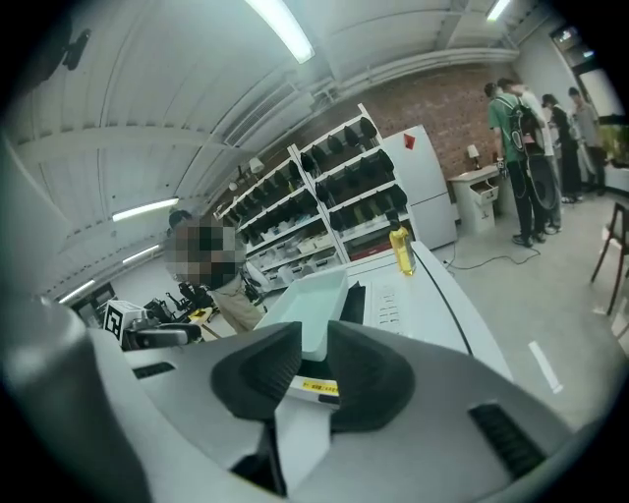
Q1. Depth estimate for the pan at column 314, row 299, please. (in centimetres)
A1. It's roughly 34.3 cm from the lens.

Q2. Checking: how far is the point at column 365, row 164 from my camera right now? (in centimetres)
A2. About 147.4 cm.

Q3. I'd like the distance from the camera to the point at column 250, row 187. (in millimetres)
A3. 2360 mm, roughly.

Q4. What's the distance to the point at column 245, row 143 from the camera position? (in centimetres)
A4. I'd estimate 194.6 cm.

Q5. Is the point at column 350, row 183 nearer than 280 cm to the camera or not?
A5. yes

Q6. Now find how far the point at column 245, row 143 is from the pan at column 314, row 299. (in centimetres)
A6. Around 266.6 cm, point to point.

